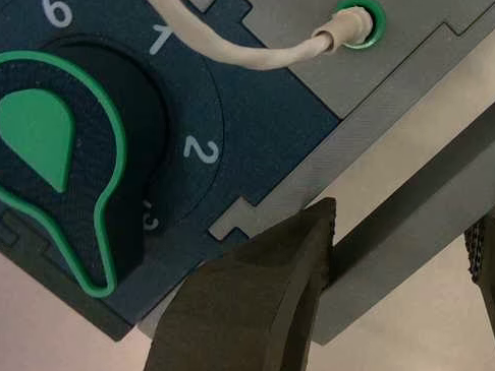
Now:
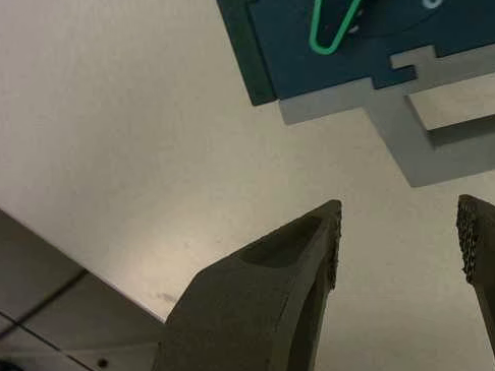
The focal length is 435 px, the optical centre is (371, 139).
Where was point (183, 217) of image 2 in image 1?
[49, 333]
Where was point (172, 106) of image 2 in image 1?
hidden
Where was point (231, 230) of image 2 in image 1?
[102, 342]
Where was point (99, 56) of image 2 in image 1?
out of view
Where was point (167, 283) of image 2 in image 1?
out of view
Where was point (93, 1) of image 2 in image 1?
out of view
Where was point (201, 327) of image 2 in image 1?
on the gripper
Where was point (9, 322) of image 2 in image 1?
out of view
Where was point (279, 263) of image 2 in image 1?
on the gripper
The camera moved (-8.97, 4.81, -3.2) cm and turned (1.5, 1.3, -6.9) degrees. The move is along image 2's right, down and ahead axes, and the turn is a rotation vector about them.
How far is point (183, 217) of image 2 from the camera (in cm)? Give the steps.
Same point in image 1: (49, 333)
Lens distortion: small
Corrected for the turn = (49, 333) rotated by (-1.5, -1.3, 6.9) degrees = (7, 308)
Shift in x = 7 - 183 = -176 px
Pixels from centre = 7 - 371 = -364 px
Depth = (focal length * move right - pixels from centre * move ahead) / shift = (435 * (-8.97) - (-364) * (-3.2)) / (-176) = (-3901.95 - 1164.8) / (-176) = -5066.75 / (-176) = 28.8 cm
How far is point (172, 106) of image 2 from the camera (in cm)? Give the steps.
Same point in image 1: hidden, so can't triangulate
Depth by eye ~ 26.3 cm
